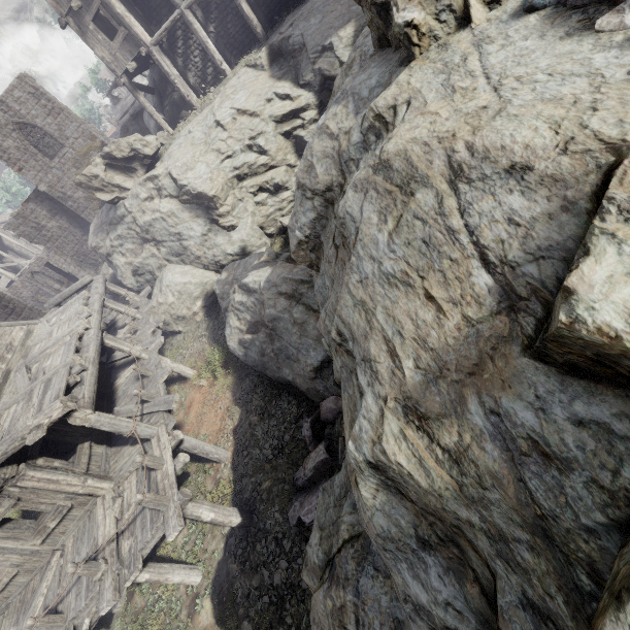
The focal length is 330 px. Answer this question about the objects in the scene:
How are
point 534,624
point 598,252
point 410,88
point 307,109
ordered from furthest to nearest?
point 307,109 > point 410,88 > point 534,624 > point 598,252

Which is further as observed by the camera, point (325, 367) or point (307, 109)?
point (307, 109)

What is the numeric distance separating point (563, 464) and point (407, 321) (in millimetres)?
1096

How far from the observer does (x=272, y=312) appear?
9248 millimetres

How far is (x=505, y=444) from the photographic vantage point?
1.64 meters

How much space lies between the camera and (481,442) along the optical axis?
1739 mm

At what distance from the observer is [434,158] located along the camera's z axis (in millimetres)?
2243

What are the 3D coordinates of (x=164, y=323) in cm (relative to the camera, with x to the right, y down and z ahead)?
(-767, 42, 1682)

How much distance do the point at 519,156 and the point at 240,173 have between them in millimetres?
14730

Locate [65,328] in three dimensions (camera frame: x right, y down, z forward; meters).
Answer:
(-9.41, 0.51, 12.45)

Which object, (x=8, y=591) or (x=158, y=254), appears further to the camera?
(x=158, y=254)

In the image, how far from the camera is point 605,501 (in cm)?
130

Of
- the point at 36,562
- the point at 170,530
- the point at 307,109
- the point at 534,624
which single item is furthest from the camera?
the point at 307,109

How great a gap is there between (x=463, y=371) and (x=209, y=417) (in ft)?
40.0

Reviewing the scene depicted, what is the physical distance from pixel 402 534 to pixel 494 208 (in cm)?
224

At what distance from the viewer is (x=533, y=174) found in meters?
1.69

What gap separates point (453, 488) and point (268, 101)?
53.7 ft

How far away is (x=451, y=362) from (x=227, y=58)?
2193 cm

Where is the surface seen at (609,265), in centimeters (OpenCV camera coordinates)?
(109, -18, 122)

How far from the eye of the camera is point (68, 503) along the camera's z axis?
355 inches

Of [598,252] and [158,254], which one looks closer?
[598,252]

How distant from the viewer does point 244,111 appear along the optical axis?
47.2 feet

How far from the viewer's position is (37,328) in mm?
13960
